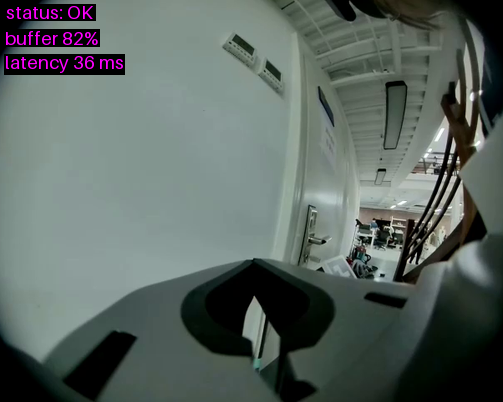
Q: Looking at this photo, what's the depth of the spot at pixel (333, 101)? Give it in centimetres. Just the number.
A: 73.7
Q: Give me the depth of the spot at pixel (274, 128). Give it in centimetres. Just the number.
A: 28.0
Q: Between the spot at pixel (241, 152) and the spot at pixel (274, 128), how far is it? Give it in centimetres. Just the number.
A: 12.7
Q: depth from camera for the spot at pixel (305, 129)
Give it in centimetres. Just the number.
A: 38.1
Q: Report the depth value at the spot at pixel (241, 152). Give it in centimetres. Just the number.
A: 22.4
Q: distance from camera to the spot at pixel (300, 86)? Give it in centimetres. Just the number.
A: 31.0
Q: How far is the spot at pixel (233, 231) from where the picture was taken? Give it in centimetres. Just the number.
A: 22.7
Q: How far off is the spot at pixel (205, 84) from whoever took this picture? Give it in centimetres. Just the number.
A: 15.9
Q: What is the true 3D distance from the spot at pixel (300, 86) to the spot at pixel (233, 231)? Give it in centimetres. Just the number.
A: 48.4
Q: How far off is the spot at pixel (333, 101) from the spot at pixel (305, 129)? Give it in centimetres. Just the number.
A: 80.4
